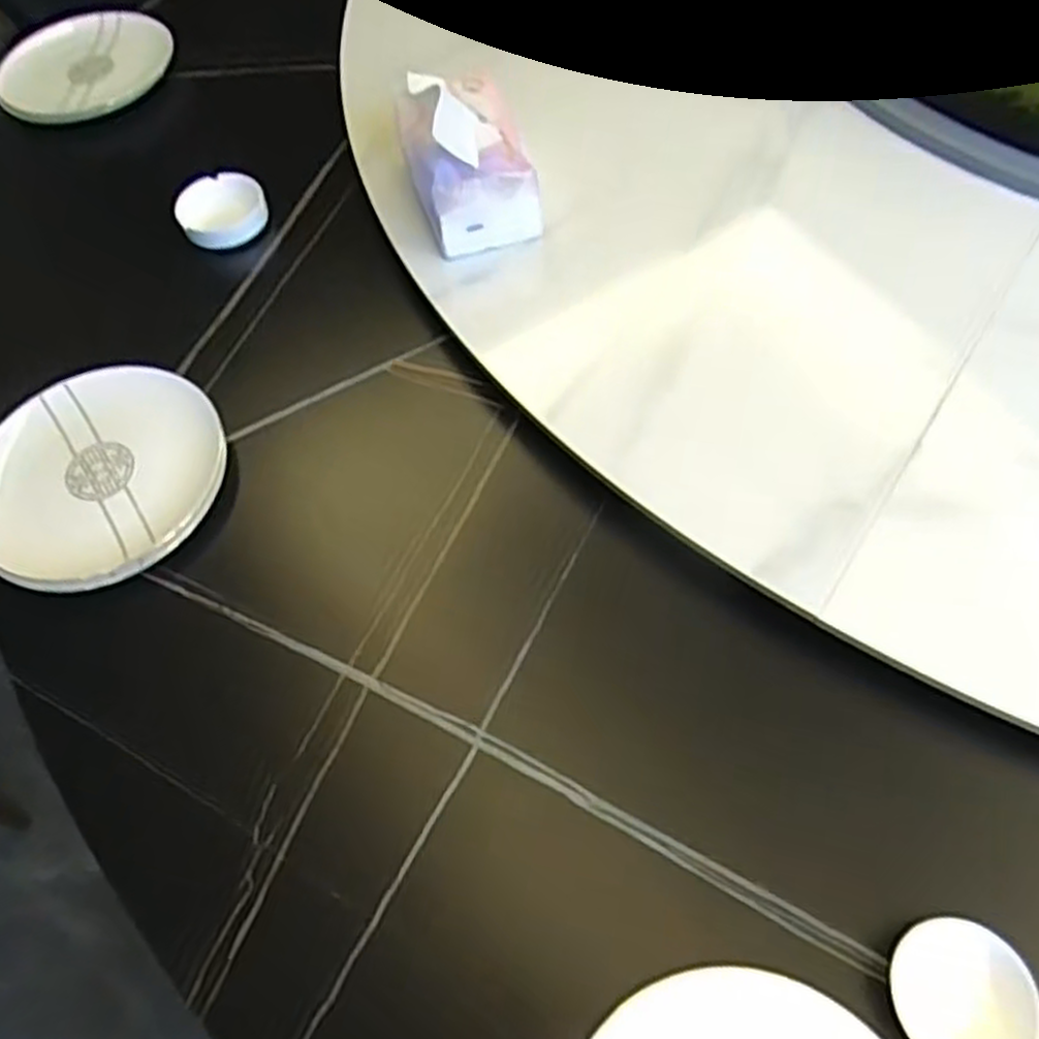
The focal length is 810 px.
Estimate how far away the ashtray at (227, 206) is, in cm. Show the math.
Edges: (173, 210), (269, 211)
Actual size ≈ 9.7 cm
Size in pixels = sqrt((269 - 173)^2 + (211 - 210)^2) = 96 px
Distance from the camera = focal length * actual size / size in pixels = 810 * 9.7 / 96 = 81.8 cm
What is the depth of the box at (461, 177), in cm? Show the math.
Edges: (412, 71), (464, 257)
Actual size ≈ 17.2 cm
Size in pixels = sqrt((464 - 412)^2 + (257 - 71)^2) = 193 px
Distance from the camera = focal length * actual size / size in pixels = 810 * 17.2 / 193 = 72.2 cm
